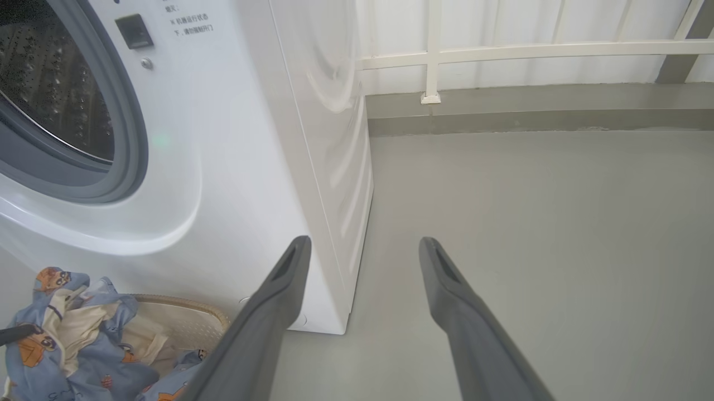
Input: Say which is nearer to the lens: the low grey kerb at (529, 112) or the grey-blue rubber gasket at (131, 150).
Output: grey-blue rubber gasket
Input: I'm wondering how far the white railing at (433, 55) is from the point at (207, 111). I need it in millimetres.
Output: 875
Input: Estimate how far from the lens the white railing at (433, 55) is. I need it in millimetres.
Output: 883
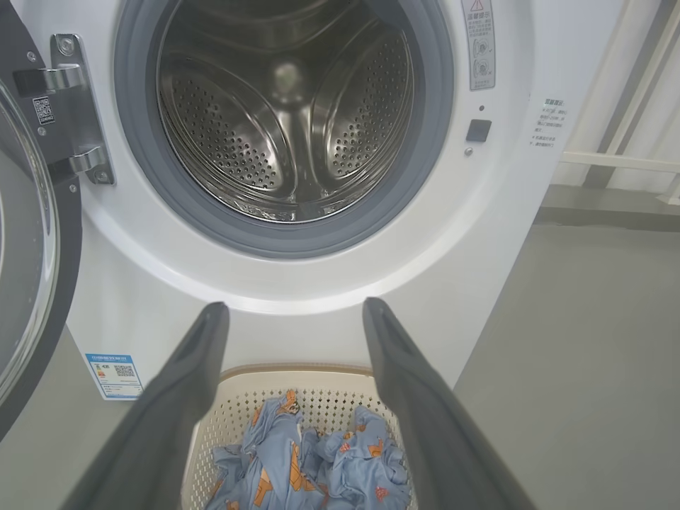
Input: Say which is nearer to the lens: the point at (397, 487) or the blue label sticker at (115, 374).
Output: point at (397, 487)
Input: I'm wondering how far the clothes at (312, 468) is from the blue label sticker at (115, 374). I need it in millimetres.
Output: 318
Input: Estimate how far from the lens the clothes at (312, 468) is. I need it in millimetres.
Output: 458
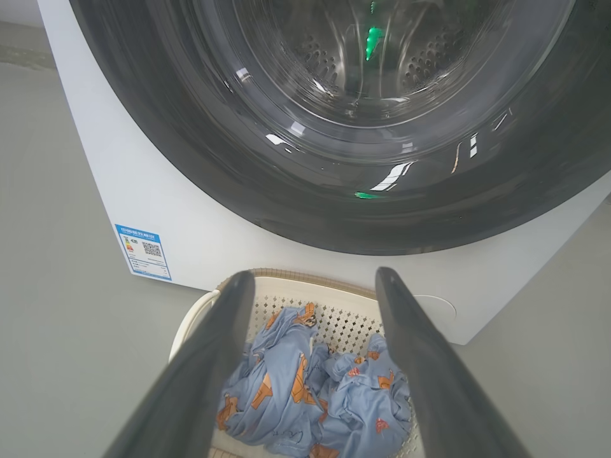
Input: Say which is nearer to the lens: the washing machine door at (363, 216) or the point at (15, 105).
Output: washing machine door at (363, 216)
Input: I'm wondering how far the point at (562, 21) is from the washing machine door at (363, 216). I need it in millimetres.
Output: 221
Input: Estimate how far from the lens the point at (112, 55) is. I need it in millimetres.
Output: 264
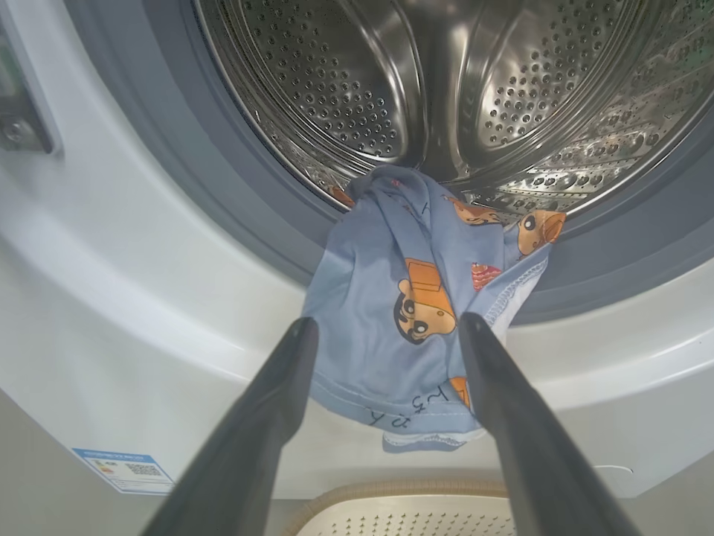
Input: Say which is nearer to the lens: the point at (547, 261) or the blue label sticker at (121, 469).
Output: point at (547, 261)
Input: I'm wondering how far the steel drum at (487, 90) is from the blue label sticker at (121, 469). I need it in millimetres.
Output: 536
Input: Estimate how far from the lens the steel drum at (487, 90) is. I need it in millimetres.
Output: 409
